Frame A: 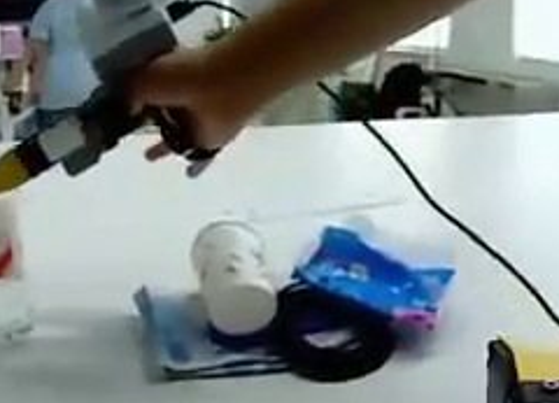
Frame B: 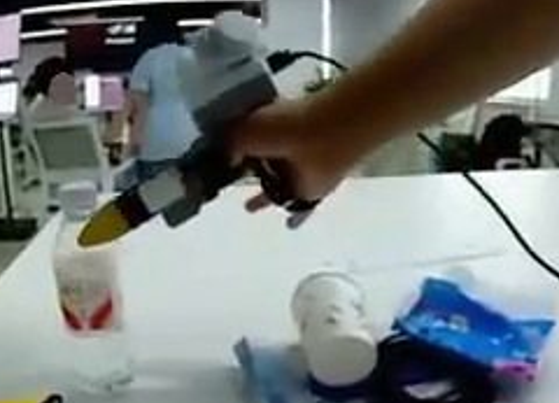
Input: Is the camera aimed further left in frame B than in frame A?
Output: yes
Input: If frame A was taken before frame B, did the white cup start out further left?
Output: yes
